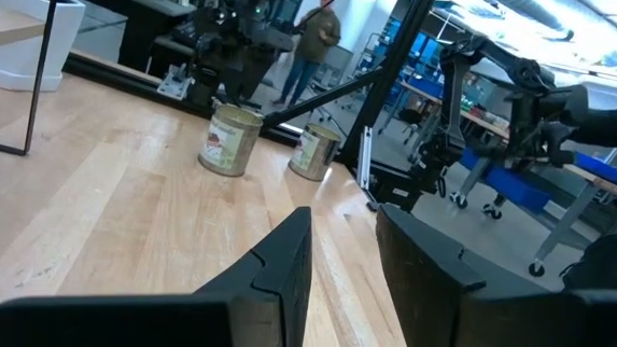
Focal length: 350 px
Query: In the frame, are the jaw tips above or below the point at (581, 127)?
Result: below
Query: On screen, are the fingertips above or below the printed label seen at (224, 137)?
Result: below
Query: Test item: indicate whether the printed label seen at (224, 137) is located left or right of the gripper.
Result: left
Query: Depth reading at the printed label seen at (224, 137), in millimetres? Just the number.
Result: 512
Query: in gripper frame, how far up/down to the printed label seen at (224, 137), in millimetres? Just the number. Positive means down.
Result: 92
